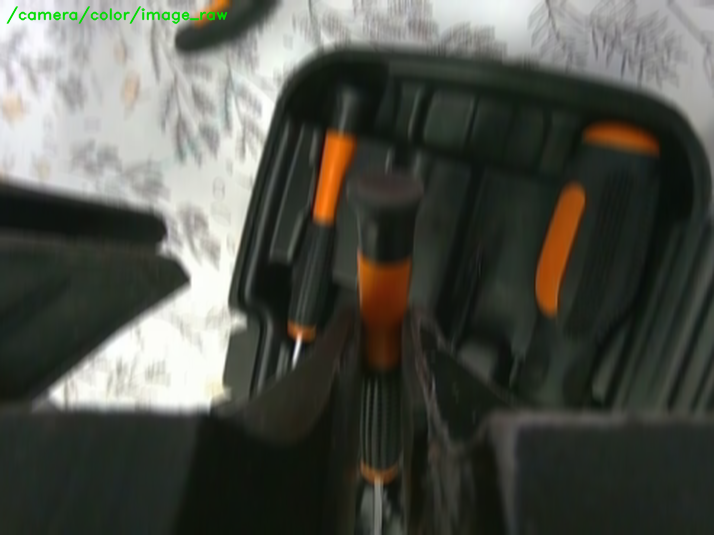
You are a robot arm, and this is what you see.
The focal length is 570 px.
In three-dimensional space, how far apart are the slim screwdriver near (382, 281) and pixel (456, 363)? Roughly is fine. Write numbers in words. thirty-one millimetres
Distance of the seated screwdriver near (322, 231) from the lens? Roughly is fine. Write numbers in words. two hundred eight millimetres
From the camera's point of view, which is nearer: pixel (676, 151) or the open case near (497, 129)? pixel (676, 151)
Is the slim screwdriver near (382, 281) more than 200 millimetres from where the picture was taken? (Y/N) N
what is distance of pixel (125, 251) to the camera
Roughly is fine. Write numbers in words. one hundred seventy-nine millimetres
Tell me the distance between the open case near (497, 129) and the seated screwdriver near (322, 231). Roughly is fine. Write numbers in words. seventy-one millimetres
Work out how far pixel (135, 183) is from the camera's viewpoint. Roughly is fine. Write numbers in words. two hundred eighty-one millimetres
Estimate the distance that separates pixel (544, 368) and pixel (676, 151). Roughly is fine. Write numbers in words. seventy-four millimetres
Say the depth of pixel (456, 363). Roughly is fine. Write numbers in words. ninety-nine millimetres
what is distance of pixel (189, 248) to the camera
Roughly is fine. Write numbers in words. two hundred seventy-two millimetres
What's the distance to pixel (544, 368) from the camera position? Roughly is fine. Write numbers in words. one hundred seventy-five millimetres
